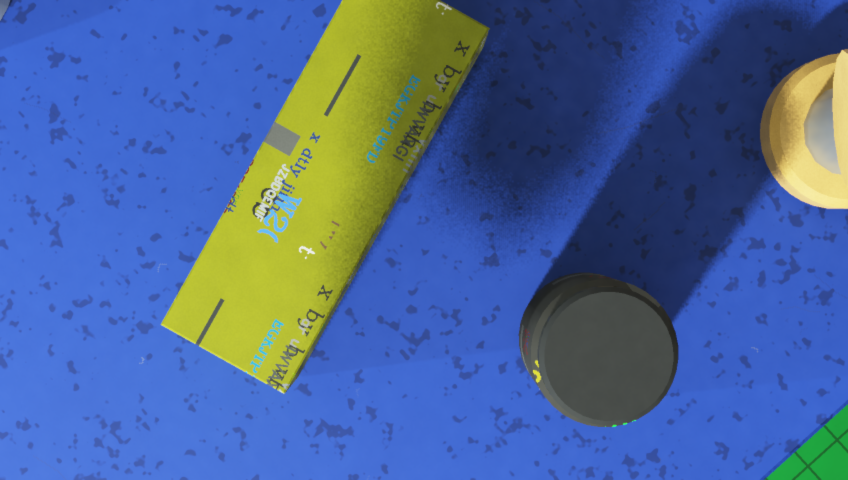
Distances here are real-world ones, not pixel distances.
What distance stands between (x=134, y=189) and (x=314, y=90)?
0.450 feet

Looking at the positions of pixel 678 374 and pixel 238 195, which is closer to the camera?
pixel 238 195

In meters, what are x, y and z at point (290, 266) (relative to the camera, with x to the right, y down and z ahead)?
(-0.056, 0.011, 0.892)

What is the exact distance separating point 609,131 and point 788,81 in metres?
0.09

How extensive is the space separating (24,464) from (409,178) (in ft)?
0.73

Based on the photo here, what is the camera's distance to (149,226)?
98.9cm

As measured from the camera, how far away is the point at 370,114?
2.926 ft

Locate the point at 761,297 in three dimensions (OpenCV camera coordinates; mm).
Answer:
(156, 27, 990)

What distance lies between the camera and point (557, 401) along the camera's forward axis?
85.4 centimetres

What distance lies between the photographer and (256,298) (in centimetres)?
89.3

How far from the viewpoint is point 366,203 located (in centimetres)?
89.2

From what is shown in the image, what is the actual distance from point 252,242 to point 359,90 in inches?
3.05

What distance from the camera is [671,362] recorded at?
852mm

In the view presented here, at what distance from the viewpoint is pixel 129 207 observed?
0.99 m

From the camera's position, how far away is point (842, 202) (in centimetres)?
95.6

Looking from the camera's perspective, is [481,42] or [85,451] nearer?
[481,42]
